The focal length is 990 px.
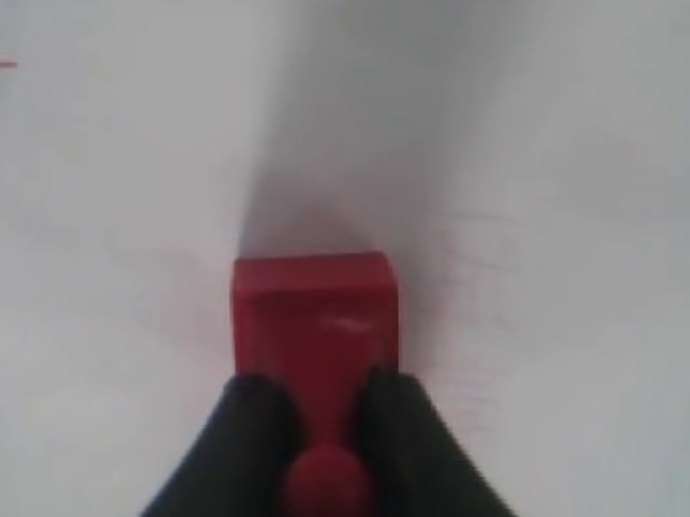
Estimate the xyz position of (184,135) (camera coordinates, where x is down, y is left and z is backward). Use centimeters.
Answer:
(-1.7, 2.2, -13.4)

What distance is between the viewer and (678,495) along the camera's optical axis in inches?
6.03

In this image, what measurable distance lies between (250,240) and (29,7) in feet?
0.14

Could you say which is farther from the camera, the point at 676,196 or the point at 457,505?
the point at 676,196

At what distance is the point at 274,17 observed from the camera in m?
0.13

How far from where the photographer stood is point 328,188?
13.7cm

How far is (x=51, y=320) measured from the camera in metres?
0.14

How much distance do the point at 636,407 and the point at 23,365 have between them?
0.291 feet

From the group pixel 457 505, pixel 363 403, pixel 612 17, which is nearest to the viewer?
pixel 457 505

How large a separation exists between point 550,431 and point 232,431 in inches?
2.53

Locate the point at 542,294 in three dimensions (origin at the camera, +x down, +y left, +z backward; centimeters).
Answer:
(0.5, -2.8, -14.3)

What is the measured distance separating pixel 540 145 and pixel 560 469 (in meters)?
0.05

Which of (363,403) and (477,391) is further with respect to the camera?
(477,391)

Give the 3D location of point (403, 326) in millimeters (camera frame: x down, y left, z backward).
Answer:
(10, -8, -143)

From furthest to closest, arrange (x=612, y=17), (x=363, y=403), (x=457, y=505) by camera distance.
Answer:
(x=612, y=17)
(x=363, y=403)
(x=457, y=505)

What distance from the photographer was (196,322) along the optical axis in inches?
5.57

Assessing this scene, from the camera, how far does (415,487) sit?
91mm

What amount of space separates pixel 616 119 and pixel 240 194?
2.08 inches

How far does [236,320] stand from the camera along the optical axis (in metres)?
0.12

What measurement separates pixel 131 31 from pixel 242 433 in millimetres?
59

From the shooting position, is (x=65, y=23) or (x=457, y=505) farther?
(x=65, y=23)

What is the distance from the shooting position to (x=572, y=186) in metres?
0.14

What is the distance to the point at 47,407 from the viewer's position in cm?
14.4
